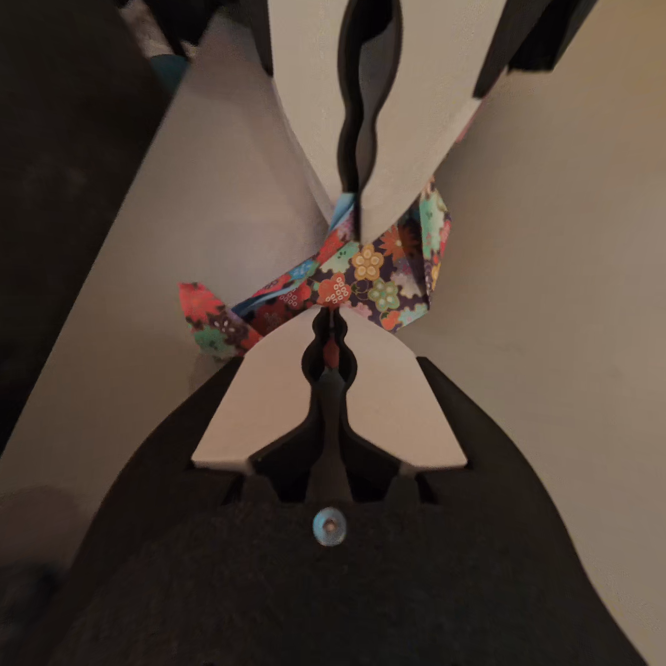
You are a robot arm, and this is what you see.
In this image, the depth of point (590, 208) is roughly 6.0 in.
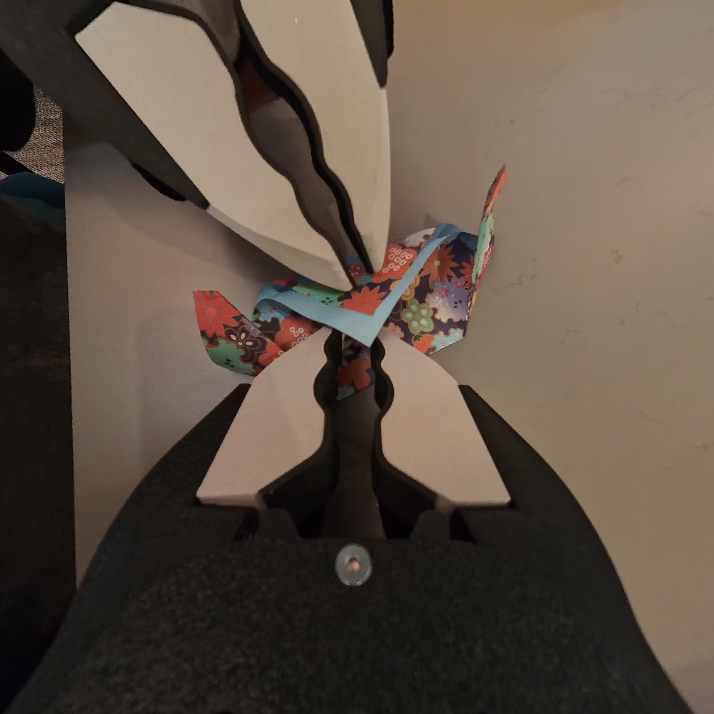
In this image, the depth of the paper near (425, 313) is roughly 5.9 in.
